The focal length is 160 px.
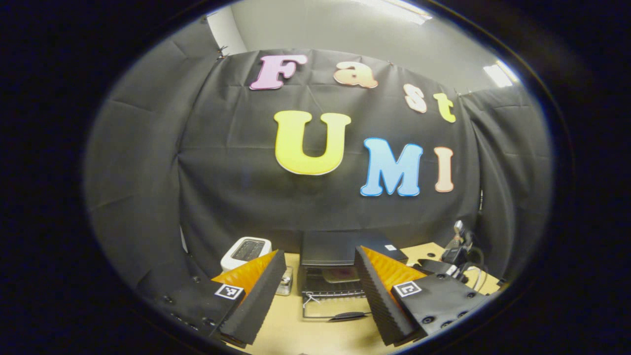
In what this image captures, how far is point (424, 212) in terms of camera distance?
761 millimetres

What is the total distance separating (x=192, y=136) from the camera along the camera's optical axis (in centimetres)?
62.0

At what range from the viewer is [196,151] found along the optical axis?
0.625 m

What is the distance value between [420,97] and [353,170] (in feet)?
2.474

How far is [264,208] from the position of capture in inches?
27.23

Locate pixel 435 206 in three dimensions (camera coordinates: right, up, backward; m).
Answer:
(0.750, -0.188, -0.766)

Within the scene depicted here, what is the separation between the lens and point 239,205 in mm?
677

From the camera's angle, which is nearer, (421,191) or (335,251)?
(335,251)

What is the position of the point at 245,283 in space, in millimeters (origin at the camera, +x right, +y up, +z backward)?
(-47, -80, -77)

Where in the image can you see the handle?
(349, 315)

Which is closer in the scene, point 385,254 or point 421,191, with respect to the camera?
point 385,254

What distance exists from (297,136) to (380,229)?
2.214 feet

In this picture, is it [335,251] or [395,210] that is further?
[395,210]

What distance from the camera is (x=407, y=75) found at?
2.315 feet

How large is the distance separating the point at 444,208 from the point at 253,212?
115.2 centimetres

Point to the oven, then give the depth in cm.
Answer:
(344,249), 46.8 cm

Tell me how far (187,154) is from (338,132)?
785mm

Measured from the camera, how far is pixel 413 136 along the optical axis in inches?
29.46

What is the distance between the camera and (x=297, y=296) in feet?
1.322
